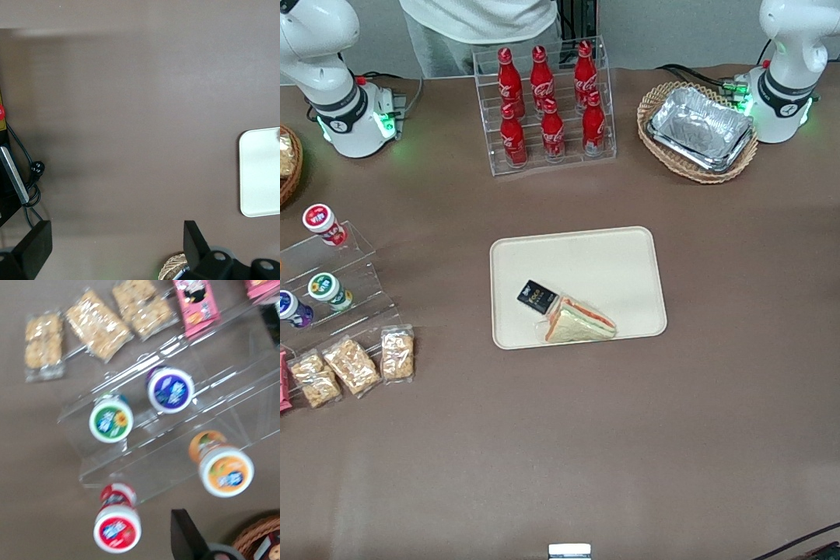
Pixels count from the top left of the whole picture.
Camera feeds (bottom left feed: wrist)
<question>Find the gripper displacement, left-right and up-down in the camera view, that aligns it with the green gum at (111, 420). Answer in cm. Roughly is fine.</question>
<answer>2 centimetres right; 1 centimetre up</answer>
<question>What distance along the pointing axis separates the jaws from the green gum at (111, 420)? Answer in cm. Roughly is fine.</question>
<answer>24 centimetres</answer>
